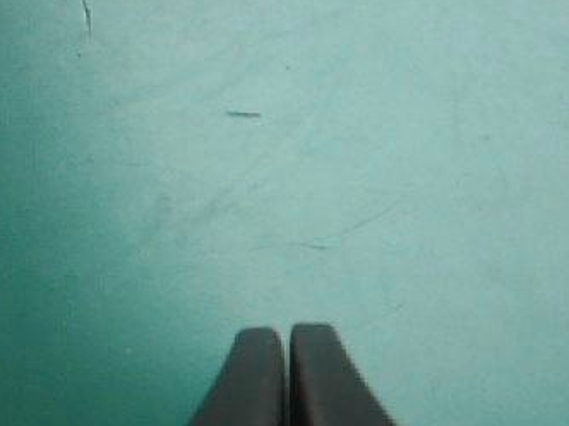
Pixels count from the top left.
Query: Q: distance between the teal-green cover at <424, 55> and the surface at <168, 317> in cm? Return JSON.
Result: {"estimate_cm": 10.1}
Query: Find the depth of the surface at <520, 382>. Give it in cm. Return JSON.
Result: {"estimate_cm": 22.6}
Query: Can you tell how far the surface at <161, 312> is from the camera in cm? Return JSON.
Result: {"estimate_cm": 21.5}
